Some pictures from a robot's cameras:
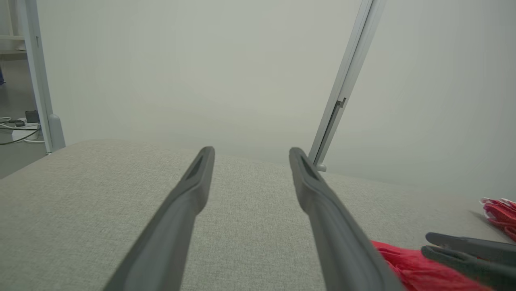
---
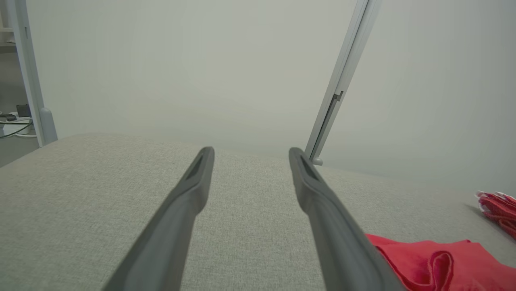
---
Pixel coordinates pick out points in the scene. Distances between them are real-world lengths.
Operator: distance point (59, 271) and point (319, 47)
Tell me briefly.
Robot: Approximately 28.0 inches.
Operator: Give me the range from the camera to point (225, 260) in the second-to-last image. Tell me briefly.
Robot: 8.5 inches or so.
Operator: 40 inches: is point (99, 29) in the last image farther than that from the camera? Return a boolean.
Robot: false
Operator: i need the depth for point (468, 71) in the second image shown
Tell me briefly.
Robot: It's 24.6 inches away.
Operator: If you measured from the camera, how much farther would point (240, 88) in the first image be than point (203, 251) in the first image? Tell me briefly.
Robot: About 18.0 inches.
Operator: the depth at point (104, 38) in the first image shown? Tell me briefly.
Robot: Estimated at 24.7 inches.
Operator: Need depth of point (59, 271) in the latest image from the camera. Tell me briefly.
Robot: 6.5 inches or so.
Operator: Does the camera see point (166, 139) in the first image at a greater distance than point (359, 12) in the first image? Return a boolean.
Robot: true
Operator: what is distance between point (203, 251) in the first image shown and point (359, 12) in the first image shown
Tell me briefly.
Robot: The distance is about 28.1 inches.
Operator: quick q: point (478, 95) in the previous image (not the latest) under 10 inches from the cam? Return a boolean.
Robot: false
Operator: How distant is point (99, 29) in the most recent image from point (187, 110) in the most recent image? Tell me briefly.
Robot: I get 14.3 inches.
